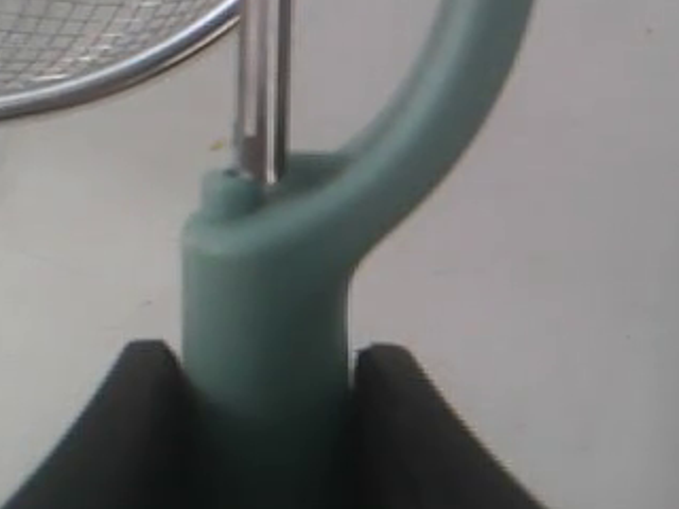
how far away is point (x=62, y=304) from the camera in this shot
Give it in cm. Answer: 26.7 centimetres
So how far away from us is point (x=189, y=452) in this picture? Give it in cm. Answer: 11.1 centimetres
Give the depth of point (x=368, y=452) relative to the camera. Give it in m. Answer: 0.104 metres
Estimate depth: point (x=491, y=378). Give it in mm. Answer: 262 millimetres
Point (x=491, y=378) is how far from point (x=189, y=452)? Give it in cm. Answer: 16.0 centimetres
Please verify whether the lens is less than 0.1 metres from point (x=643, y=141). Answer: no
